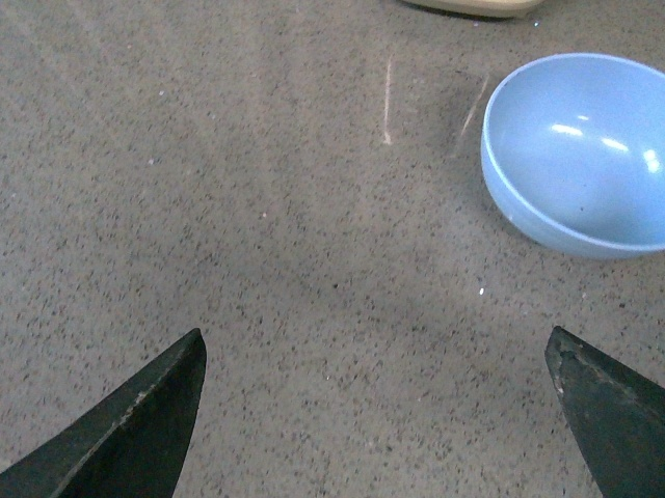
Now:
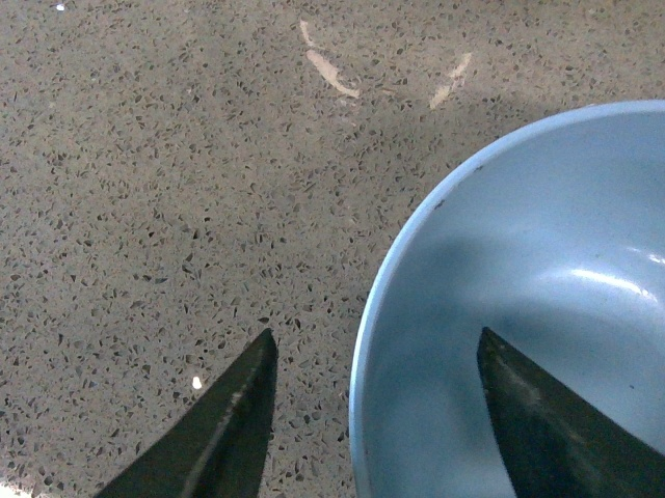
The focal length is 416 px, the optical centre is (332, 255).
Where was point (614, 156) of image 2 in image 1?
[564, 77]
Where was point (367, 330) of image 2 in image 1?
[486, 118]
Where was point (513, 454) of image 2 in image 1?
on the gripper
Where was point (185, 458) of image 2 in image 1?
on the gripper
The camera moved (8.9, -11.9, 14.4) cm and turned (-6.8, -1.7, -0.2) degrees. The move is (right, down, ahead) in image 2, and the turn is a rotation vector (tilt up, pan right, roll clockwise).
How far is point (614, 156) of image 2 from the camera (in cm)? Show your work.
Match in image 1: (564, 77)
Lens distortion: small
Without the rotation = (564, 77) rotated by (6.8, 1.7, 0.2) degrees = (596, 12)
Parallax in y = 12 - 156 = -144 px
Pixels from centre = 12 - 255 = -243 px
Depth = (focal length * move down - pixels from centre * move ahead) / parallax = (416 * (-11.9) - (-243) * 14.4) / (-144) = (-4950.4 - (-3499.2)) / (-144) = -1451.2 / (-144) = 10.1 cm
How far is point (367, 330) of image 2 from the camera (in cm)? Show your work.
Match in image 1: (486, 118)
Lens distortion: small
Without the rotation = (486, 118) rotated by (6.8, 1.7, 0.2) degrees = (509, 59)
Parallax in y = 59 - 330 = -271 px
Pixels from centre = 59 - 255 = -196 px
Depth = (focal length * move down - pixels from centre * move ahead) / parallax = (416 * (-11.9) - (-196) * 14.4) / (-271) = (-4950.4 - (-2822.4)) / (-271) = -2128 / (-271) = 7.9 cm
